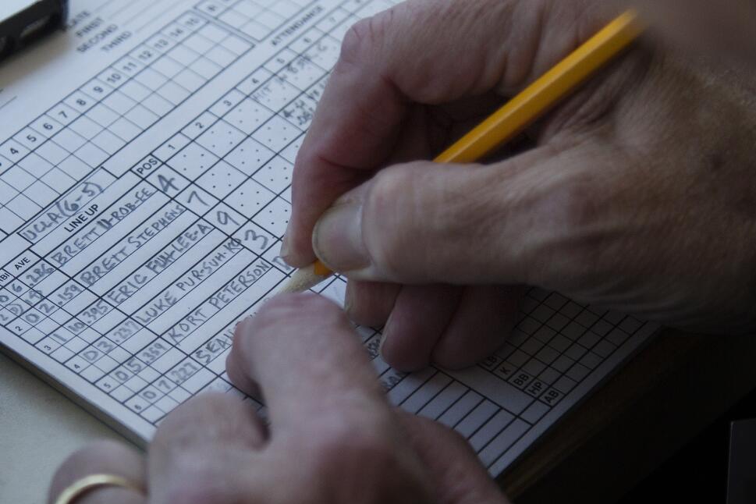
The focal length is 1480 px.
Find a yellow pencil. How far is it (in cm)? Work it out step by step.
Position in the image: (519, 111)
Endpoints: (281, 291), (637, 22)
Apparent size = sqrt((637 - 281)^2 + (291 - 22)^2) = 446 px
Actual size ≈ 12.3 cm
Distance from the camera = focal length * actual size / apparent size = 1480 * 12.3 / 446 = 40.8 cm
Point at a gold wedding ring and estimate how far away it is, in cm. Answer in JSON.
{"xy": [78, 495], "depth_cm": 36.8}
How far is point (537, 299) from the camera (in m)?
0.451
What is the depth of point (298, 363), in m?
0.373
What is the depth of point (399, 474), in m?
0.359
